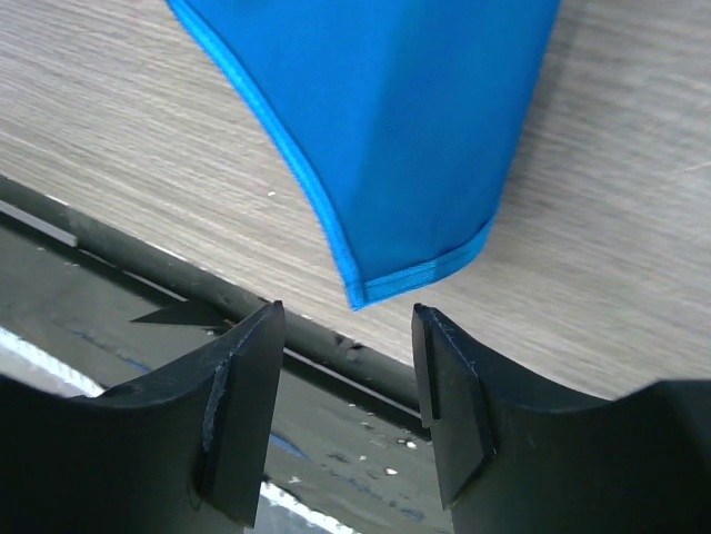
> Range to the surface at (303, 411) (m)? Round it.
Approximately 0.25 meters.
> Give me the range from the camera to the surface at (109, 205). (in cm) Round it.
23 centimeters or so.
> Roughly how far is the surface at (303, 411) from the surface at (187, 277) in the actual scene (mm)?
About 105 millimeters.
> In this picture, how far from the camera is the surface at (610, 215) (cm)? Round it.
Approximately 14 centimeters.
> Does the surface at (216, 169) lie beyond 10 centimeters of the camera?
Yes.
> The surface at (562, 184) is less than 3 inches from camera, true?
No.
